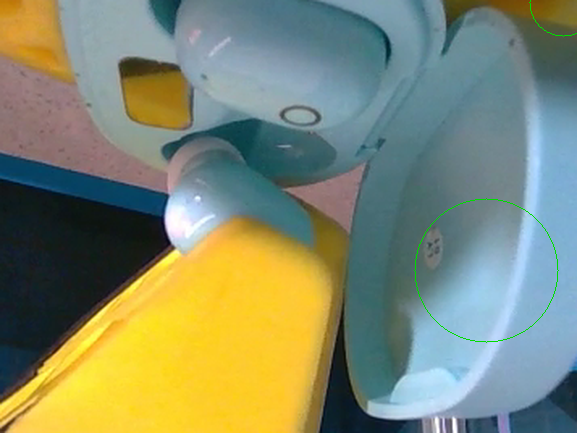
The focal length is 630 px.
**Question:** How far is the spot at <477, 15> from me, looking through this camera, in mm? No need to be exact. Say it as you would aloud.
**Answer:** sixty-seven millimetres

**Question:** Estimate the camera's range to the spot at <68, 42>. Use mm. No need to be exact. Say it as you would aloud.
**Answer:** sixty-six millimetres

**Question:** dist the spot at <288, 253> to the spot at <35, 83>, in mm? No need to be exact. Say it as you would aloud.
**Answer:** four hundred eighty millimetres

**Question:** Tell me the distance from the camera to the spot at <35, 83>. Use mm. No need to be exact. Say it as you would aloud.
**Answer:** four hundred ninety-eight millimetres

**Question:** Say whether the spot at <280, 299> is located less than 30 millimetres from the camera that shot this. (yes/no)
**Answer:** no

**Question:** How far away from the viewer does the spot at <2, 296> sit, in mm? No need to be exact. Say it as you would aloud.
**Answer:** five hundred ninety-six millimetres

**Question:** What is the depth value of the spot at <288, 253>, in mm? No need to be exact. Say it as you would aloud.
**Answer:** seventy-five millimetres

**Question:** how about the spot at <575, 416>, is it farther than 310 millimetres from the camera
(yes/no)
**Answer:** yes

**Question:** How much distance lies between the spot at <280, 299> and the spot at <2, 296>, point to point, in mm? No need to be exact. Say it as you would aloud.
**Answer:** five hundred ninety-six millimetres

